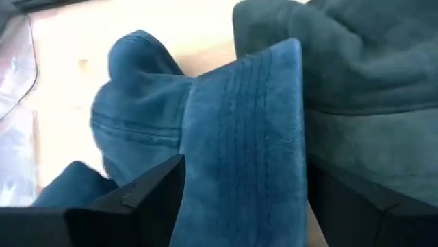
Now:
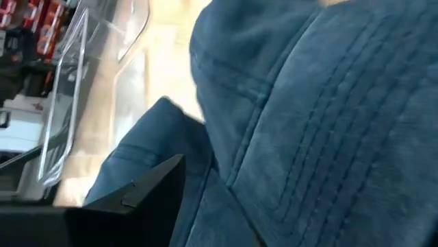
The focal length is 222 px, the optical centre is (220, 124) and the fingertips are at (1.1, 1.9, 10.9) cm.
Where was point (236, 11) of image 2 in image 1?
[132, 84]
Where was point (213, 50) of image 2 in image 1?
[121, 115]
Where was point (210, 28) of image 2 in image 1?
[113, 99]
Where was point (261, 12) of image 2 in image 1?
[153, 83]
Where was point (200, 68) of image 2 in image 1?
[111, 133]
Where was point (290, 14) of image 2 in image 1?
[176, 82]
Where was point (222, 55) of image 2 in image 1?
[132, 116]
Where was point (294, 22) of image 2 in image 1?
[182, 86]
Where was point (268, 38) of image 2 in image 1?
[166, 99]
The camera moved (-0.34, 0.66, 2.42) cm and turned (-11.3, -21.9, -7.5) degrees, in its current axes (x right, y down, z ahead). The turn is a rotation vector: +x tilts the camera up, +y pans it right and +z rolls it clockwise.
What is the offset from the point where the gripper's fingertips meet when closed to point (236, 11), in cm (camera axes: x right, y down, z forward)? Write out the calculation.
Same point in image 1: (132, 84)
Lens distortion: small
With the camera's turn undone = (132, 84) rotated by (11.3, 21.9, 7.5) degrees = (227, 35)
Disparity in y = 35 - 11 = 24 px
Pixels from centre = 35 - 124 = -89 px
Depth = (focal length * move down - pixels from centre * move ahead) / disparity = (222 * 0.66 - (-89) * 2.42) / 24 = (146.52 - (-215.38)) / 24 = 361.9 / 24 = 15.1 cm
Right of the camera = (x - centre x) * depth / focal length = (236 - 220) * 15.1 / 222 = 1.1 cm
Down from the camera = (y - centre y) * depth / focal length = (11 - 124) * 15.1 / 222 = -7.7 cm
Offset = (right, down, depth) - fingertips = (1.1, -7.7, 15.1) - (1.1, 1.9, 10.9) = (0.0, -9.6, 4.2) cm
Between the fingers? no
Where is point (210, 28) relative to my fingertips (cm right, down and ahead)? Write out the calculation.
Same point in image 1: (113, 99)
Lens distortion: small
With the camera's turn undone = (113, 99) rotated by (11.3, 21.9, 7.5) degrees = (209, 50)
Disparity in y = 50 - 28 = 22 px
Pixels from centre = 50 - 124 = -74 px
Depth = (focal length * move down - pixels from centre * move ahead) / disparity = (222 * 0.66 - (-74) * 2.42) / 22 = (146.52 - (-179.08)) / 22 = 325.6 / 22 = 14.8 cm
Right of the camera = (x - centre x) * depth / focal length = (210 - 220) * 14.8 / 222 = -0.7 cm
Down from the camera = (y - centre y) * depth / focal length = (28 - 124) * 14.8 / 222 = -6.4 cm
Offset = (right, down, depth) - fingertips = (-0.7, -6.4, 14.8) - (1.1, 1.9, 10.9) = (-1.8, -8.3, 3.9) cm
Between the fingers? no
